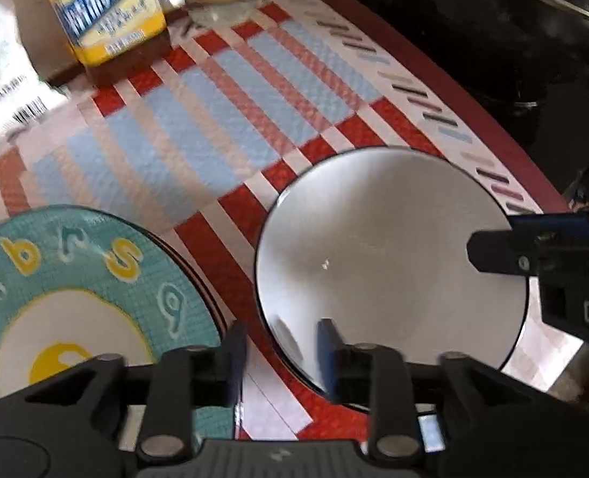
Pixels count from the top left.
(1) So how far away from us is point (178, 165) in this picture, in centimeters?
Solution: 26.0 cm
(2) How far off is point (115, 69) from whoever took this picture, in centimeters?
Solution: 27.0 cm
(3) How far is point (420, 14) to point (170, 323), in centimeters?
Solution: 31.6 cm
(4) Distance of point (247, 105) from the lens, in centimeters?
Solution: 27.9 cm
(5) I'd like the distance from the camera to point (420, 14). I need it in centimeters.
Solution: 30.2 cm
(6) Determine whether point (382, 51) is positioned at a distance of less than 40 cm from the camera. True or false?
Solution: true
